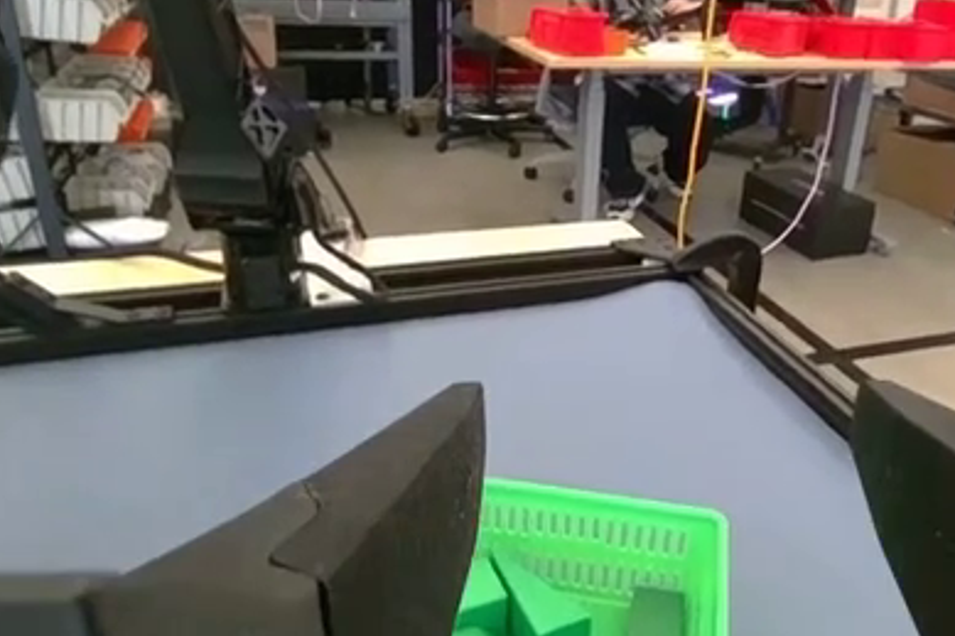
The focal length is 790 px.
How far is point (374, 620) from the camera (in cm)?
6.7
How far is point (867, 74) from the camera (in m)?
2.970
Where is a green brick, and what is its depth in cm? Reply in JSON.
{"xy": [482, 605], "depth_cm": 34.6}
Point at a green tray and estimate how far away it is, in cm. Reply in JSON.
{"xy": [607, 543], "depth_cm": 38.2}
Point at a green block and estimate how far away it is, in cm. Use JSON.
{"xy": [548, 620], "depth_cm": 33.9}
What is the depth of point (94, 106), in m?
2.338
